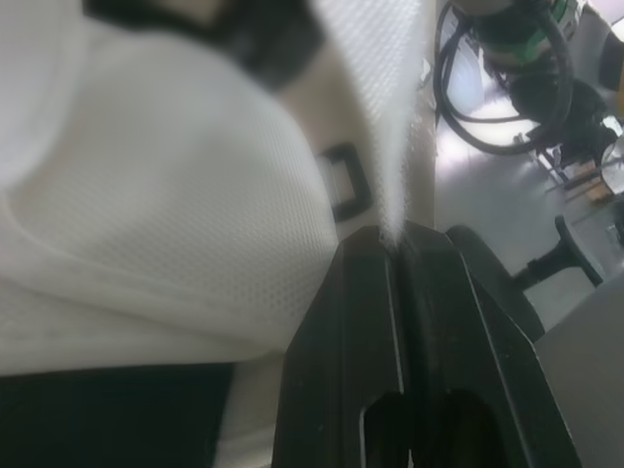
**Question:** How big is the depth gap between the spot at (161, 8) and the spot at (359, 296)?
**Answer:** 11.0 centimetres

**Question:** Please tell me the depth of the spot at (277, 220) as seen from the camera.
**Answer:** 9.8 centimetres

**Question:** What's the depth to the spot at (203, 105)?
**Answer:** 11.5 centimetres

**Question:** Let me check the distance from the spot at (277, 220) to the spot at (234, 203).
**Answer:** 0.9 centimetres

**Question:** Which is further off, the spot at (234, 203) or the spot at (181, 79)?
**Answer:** the spot at (181, 79)

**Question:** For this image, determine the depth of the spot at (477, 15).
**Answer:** 27.7 centimetres

